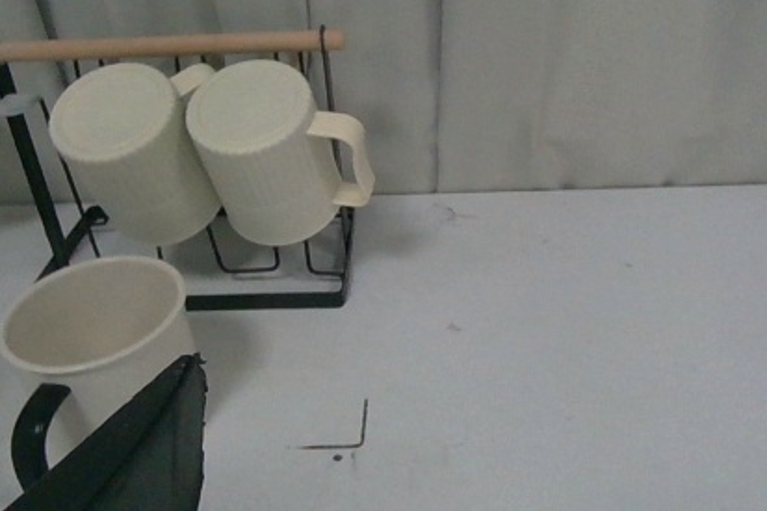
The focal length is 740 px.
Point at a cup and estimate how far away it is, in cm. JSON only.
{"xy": [260, 132], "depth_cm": 42.3}
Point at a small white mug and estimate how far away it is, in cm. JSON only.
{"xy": [116, 123], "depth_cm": 42.6}
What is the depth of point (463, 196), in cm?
65.4
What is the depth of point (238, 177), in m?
0.433
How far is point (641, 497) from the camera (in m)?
0.388
